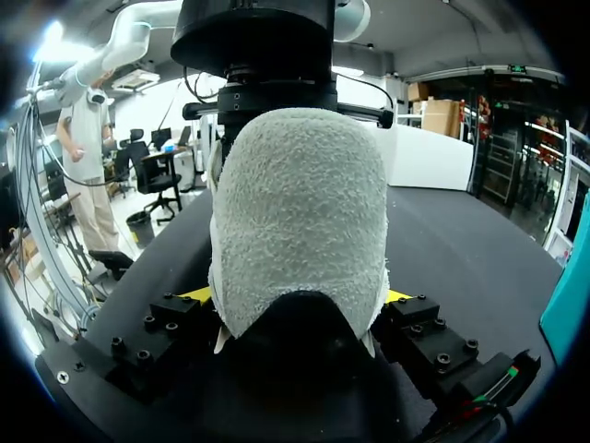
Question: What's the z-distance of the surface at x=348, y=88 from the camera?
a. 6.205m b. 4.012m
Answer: b.

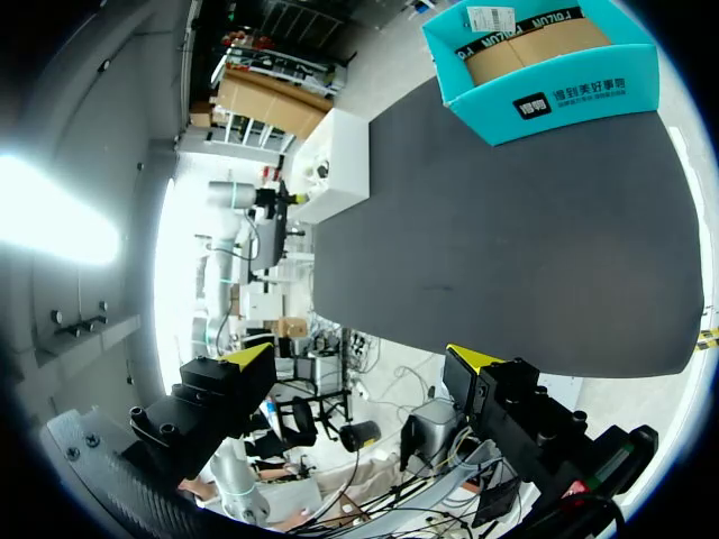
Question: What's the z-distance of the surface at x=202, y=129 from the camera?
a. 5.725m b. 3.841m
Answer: b.

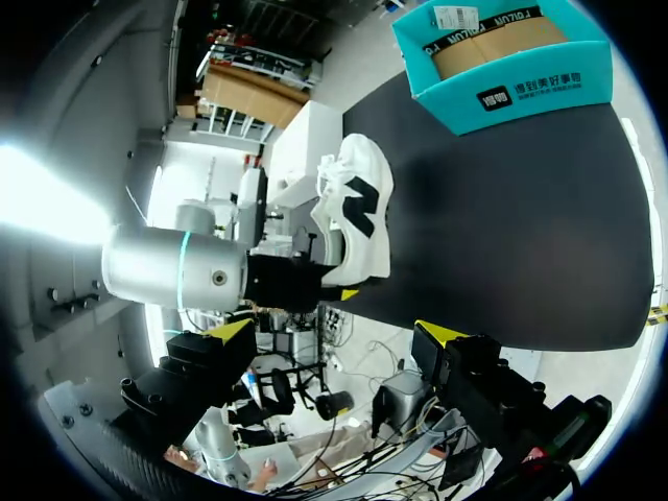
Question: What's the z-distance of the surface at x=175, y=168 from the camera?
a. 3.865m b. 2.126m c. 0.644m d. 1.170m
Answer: a.

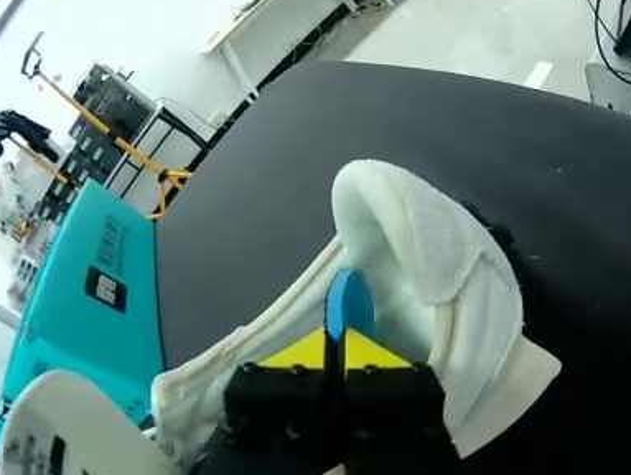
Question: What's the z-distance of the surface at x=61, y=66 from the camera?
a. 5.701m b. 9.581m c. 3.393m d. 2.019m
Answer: d.

